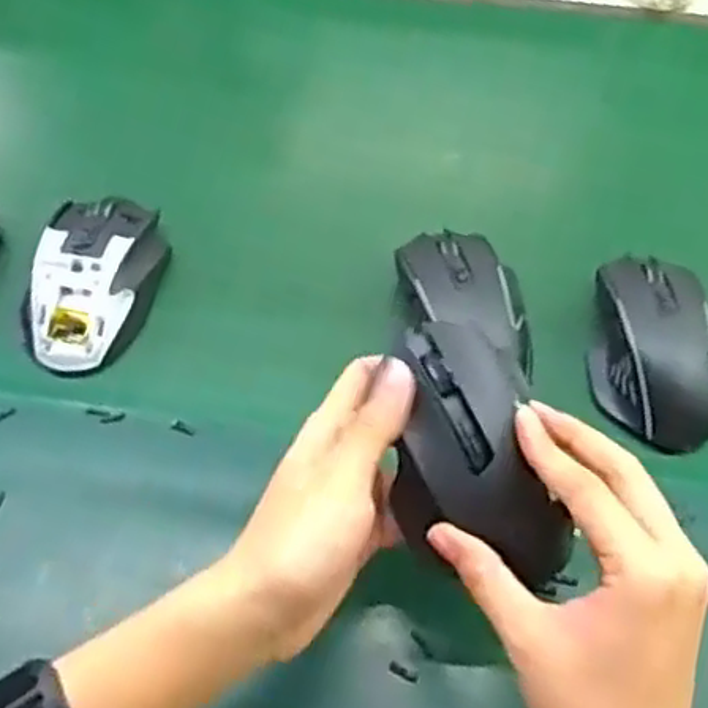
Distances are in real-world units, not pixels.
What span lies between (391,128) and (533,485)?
2.044 feet

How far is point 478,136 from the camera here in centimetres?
94.6

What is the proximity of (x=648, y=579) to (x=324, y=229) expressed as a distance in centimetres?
68.6

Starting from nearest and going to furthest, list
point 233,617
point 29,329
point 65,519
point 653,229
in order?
1. point 233,617
2. point 65,519
3. point 29,329
4. point 653,229

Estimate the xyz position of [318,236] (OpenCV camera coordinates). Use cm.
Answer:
(-3.7, -12.7, 99.0)

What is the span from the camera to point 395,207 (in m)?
0.982

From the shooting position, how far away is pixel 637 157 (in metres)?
0.898

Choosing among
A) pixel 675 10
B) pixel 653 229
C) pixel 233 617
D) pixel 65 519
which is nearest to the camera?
pixel 233 617

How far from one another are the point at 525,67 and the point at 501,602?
2.164ft

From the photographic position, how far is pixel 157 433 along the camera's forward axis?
519mm

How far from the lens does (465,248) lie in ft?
1.824

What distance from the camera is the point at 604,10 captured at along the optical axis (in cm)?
72.4

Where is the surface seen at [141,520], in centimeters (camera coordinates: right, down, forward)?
(-10.7, 8.1, 49.7)

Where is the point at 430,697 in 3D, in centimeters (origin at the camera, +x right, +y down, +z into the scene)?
(3.5, 15.1, 45.2)

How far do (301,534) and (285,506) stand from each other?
1.5cm

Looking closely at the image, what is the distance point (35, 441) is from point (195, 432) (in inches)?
3.27

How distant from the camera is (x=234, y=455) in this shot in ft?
1.708

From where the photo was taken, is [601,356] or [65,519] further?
[601,356]

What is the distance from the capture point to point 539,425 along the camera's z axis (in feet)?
1.294

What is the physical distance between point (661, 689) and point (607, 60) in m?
0.669

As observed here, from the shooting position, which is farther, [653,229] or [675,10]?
[653,229]

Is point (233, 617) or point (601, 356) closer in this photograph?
point (233, 617)

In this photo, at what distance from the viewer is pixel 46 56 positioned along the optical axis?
857 mm
